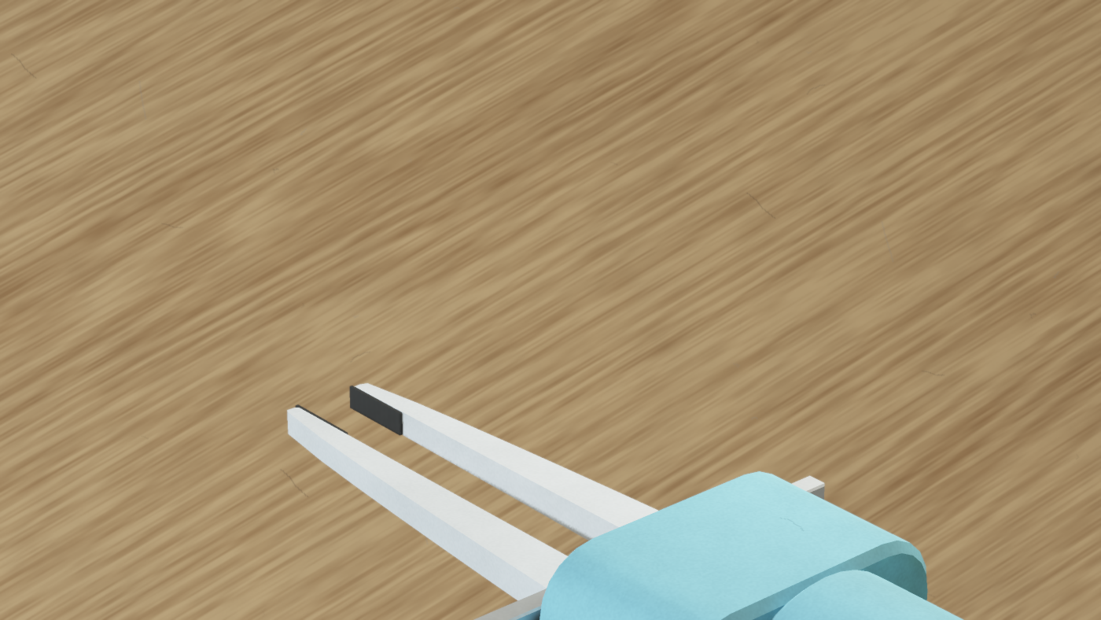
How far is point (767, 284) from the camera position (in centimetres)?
188.6

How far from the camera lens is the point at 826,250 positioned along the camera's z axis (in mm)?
1896

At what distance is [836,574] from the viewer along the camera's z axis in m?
0.617

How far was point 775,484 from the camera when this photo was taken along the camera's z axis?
0.661 meters

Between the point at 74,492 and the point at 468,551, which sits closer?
the point at 468,551

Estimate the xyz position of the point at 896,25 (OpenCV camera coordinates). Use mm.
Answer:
(237, -195, 1964)

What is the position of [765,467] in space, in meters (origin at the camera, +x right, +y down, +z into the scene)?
(0.138, 0.101, 1.834)

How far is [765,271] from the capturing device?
1890 millimetres

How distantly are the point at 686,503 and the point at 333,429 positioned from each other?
11.9 centimetres

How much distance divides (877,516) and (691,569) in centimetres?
121.1

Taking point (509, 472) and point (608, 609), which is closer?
point (608, 609)

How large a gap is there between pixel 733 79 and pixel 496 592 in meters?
0.398

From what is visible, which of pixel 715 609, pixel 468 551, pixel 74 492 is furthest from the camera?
pixel 74 492

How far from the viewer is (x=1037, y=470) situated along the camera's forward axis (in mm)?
1832

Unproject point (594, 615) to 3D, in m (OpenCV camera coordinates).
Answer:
(0.009, 0.066, 0.621)

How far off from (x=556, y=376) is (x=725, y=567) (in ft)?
4.057

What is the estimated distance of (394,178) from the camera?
1920mm

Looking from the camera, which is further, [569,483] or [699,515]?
[569,483]

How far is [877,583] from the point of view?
0.616 metres

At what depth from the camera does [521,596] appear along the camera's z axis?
666 mm

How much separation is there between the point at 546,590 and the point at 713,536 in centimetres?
3.9

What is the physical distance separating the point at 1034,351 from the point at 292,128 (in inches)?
20.34

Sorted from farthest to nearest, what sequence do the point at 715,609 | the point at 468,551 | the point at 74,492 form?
the point at 74,492 → the point at 468,551 → the point at 715,609
